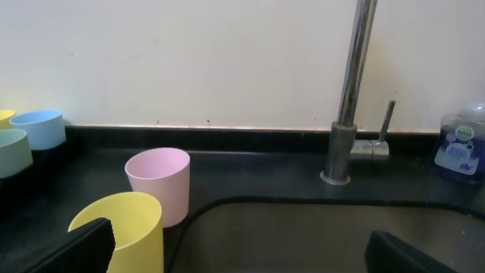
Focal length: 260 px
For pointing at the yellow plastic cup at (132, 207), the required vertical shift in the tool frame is down.
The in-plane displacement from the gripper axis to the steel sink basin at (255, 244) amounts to 1.7 cm to the right and 19.6 cm down.
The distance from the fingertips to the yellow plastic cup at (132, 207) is 19.9 cm.
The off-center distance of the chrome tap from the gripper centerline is 15.7 cm to the right.
